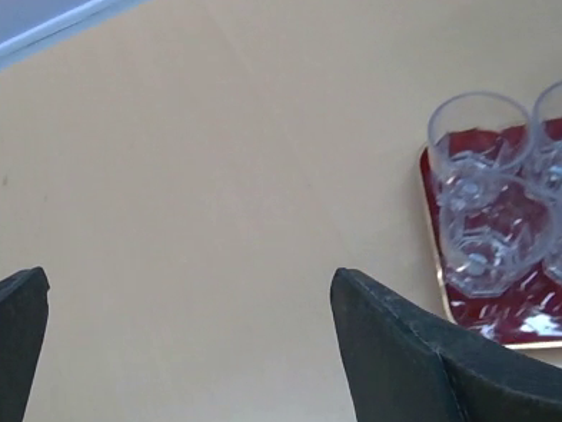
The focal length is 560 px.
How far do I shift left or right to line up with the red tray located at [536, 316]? Just about 0.210 m to the right.
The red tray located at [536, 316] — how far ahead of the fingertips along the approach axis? Estimated 0.089 m.
